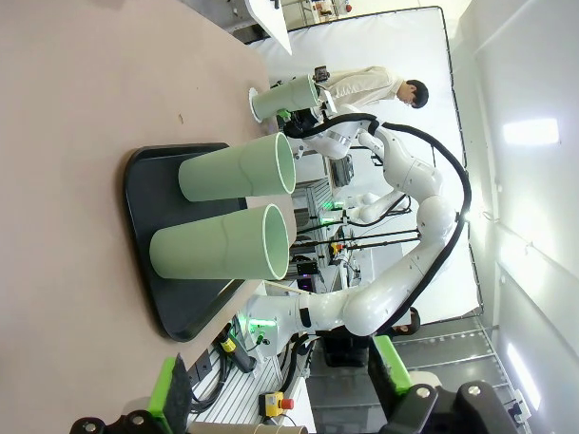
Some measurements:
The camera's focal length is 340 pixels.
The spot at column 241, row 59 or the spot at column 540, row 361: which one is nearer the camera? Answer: the spot at column 241, row 59
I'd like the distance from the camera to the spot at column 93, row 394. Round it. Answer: ~27 cm
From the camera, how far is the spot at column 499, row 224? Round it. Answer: ~366 cm
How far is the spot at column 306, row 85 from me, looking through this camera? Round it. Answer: ~81 cm
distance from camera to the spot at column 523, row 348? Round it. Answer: ~302 cm
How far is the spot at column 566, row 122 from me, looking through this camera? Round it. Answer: ~219 cm
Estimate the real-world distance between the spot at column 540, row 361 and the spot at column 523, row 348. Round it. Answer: ~38 cm
